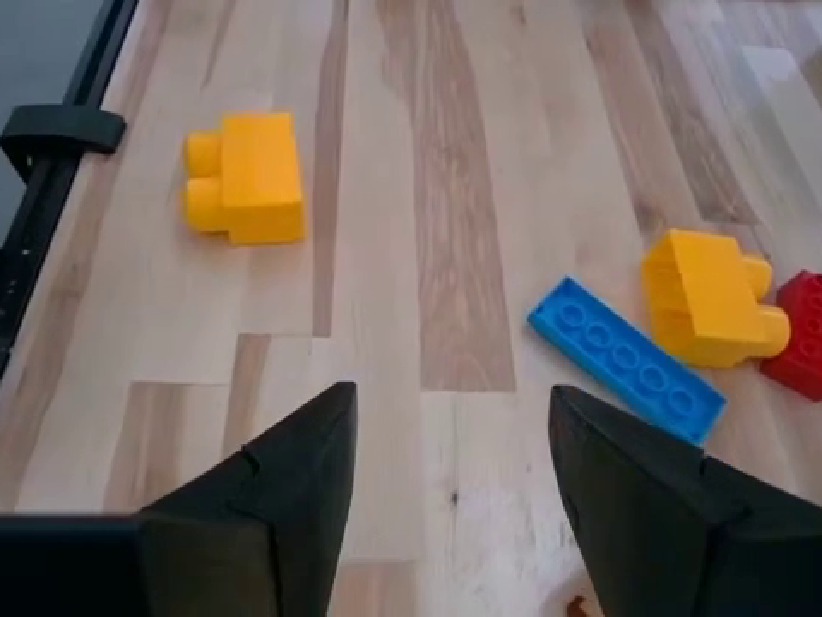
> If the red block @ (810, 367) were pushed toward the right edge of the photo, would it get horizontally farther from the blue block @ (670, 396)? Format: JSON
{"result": "yes"}
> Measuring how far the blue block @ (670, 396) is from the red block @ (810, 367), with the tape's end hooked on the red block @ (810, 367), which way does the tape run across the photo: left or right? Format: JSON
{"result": "left"}
